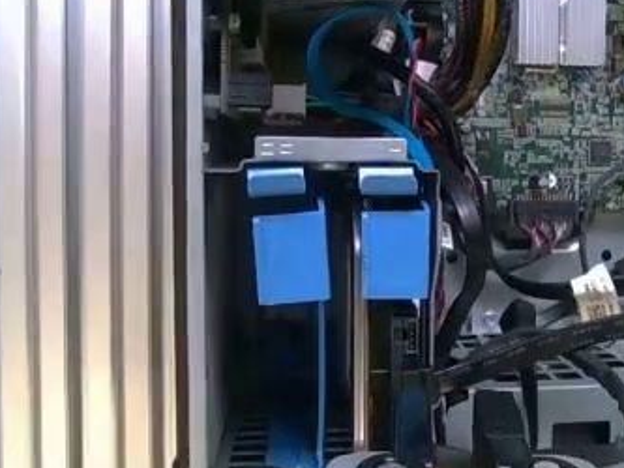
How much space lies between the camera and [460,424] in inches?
11.14

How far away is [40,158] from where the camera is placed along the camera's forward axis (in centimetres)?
36.4

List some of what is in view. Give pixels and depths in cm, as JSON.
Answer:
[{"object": "disk", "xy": [398, 298], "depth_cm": 21.9}]

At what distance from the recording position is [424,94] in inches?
10.51

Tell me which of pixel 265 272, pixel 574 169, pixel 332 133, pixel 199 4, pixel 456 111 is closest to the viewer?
pixel 199 4

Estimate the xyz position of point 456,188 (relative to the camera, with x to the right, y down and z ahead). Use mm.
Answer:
(51, -16, 256)

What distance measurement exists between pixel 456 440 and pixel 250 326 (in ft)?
0.395

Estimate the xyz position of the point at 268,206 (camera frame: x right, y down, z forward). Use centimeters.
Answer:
(-1.2, -0.8, 21.5)

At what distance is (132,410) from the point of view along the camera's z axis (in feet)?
1.240

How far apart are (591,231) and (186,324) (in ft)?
0.778

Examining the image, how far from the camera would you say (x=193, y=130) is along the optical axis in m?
0.199

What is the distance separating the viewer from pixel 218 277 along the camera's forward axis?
25.7 cm

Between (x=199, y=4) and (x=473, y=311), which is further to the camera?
(x=473, y=311)

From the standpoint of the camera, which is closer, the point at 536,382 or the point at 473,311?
the point at 536,382

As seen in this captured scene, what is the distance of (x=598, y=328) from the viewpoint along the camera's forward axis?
21.1cm

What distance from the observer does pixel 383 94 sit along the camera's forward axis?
0.911ft

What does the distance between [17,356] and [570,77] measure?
29.8cm
